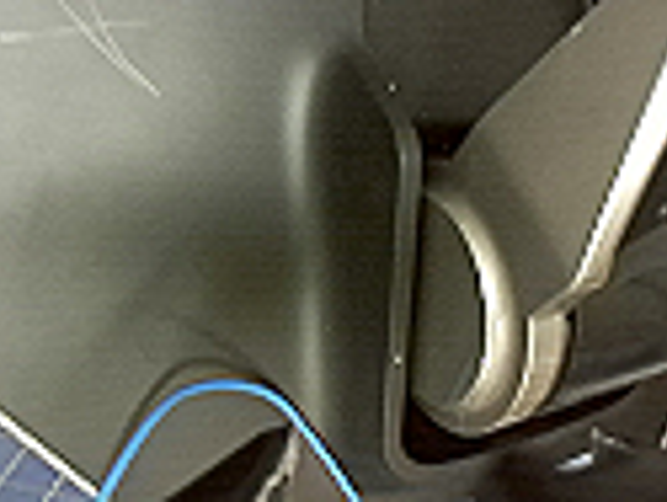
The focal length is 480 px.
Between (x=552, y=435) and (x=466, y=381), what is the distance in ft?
0.456

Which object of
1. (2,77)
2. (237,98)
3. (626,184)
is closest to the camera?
(626,184)

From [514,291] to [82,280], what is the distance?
16.9 cm

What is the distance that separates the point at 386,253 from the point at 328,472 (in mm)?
130

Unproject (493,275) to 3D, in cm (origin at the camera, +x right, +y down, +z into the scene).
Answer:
(6.0, 0.9, 17.7)

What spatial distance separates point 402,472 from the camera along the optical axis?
242 mm

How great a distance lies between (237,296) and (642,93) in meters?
0.172

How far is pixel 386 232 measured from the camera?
0.206 m

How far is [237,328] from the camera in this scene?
0.223 meters

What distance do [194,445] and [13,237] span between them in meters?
0.118

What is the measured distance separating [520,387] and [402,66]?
0.186 metres

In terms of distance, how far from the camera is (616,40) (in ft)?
0.452

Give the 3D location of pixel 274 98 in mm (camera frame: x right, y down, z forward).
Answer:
(-26, -68, 216)

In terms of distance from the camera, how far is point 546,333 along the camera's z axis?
170mm

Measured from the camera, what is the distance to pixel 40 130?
7.26 inches

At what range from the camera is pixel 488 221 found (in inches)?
7.17

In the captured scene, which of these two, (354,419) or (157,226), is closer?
(157,226)

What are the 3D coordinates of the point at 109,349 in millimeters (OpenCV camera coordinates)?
(-94, 42, 203)

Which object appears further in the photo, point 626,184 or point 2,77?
point 2,77

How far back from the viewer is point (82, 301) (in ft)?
0.645

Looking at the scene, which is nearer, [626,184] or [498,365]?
[626,184]

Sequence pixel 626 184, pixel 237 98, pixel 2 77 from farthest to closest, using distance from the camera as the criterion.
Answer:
pixel 237 98
pixel 2 77
pixel 626 184

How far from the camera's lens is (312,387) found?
24.0cm
